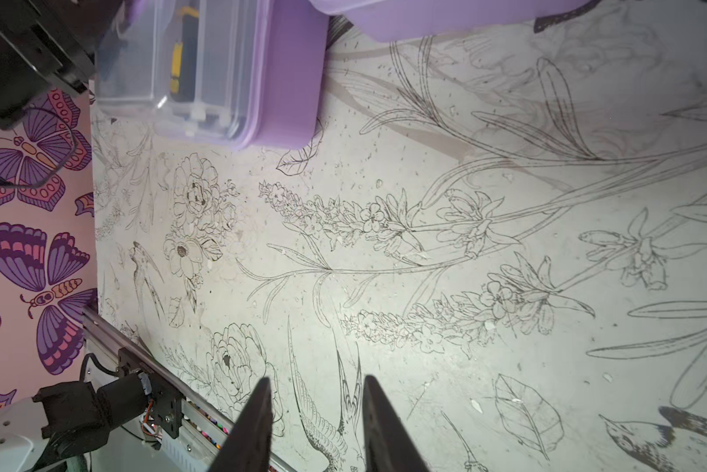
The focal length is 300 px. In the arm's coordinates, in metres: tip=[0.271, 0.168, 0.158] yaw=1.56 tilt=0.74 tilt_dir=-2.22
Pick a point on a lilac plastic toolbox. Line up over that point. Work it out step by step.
Lilac plastic toolbox: pixel (400, 2)
Where the gripper would land: (440, 292)
Offset right in the image ~ -0.009 m
Offset up in the image ~ 0.162 m
Image right, in the arm's axes = (cos(yaw), sin(yaw)) = (cos(1.56), sin(1.56)) = (0.011, 1.000)
Image up, in the arm's axes = (-sin(yaw), cos(yaw)) = (-1.000, 0.011)
Move = offset right * image right + offset up * image up = -0.009 * (0.011, 1.000) + 0.162 * (-1.000, 0.011) = (-0.162, -0.007) m
Target = tip + move = (0.271, 0.168) + (-0.162, -0.007) = (0.109, 0.161) m
Length of the move = sqrt((-0.162)**2 + (-0.007)**2) = 0.162 m
Lined up already (within 0.02 m)? 0.162 >= 0.02, so no
